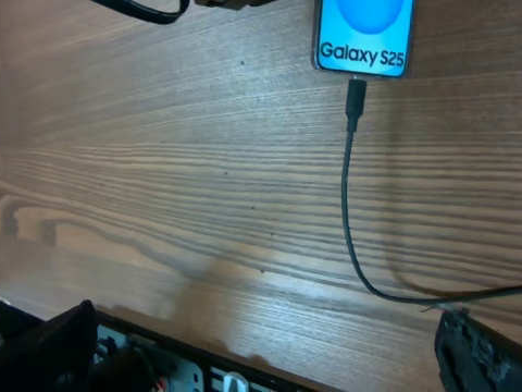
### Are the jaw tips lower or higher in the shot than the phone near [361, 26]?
lower

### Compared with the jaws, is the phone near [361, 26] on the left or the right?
right

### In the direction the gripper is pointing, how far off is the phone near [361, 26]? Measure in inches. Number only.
6.8

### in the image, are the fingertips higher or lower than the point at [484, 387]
higher

